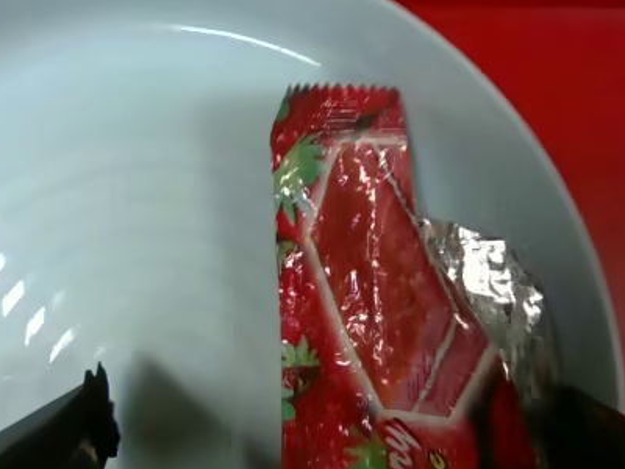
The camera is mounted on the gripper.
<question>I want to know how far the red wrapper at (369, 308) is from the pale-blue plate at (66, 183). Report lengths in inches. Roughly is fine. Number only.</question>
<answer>3</answer>
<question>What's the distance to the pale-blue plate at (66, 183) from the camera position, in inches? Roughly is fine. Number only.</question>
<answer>4</answer>
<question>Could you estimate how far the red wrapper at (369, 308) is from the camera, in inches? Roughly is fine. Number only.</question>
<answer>4</answer>
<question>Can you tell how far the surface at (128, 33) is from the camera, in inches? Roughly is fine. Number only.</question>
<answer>4</answer>
